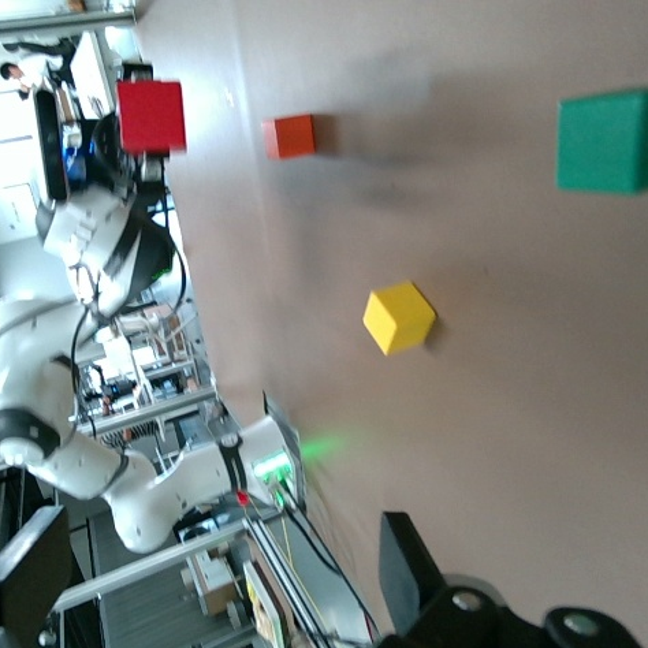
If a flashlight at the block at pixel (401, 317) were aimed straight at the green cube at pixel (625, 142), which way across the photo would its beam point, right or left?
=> right
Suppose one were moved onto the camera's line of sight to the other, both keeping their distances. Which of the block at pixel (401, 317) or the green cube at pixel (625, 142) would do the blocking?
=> the green cube
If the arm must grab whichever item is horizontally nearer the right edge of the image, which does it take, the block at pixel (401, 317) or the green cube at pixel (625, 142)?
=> the green cube
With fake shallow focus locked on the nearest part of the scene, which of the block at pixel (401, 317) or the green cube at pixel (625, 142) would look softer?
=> the block
